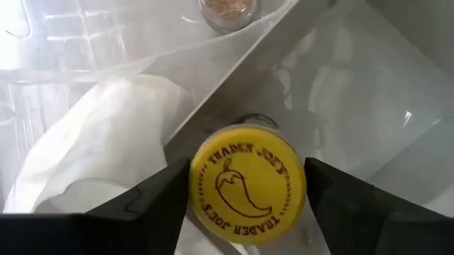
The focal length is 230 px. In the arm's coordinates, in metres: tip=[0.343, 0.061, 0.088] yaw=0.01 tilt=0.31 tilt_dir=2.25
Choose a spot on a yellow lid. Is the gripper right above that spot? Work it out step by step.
Yellow lid: at (247, 182)
Where the gripper would land: (249, 169)
Offset right in the picture ~ 0.002 m
Offset up in the picture ~ 0.001 m
Picture right, in the arm's axes = (cos(yaw), sin(yaw)) = (cos(0.01), sin(0.01)) = (1.000, 0.010)
Picture up, in the arm's axes = (-sin(yaw), cos(yaw)) = (-0.010, 1.000)
Move = offset right * picture right + offset up * picture up = 0.002 * (1.000, 0.010) + 0.001 * (-0.010, 1.000) = (0.002, 0.001) m
New position = tip + move = (0.343, 0.061) + (0.002, 0.001) = (0.345, 0.062) m
Length of the move = sqrt(0.002**2 + 0.001**2) = 0.002 m
Lined up (within 0.02 m)? 0.002 < 0.02, so yes
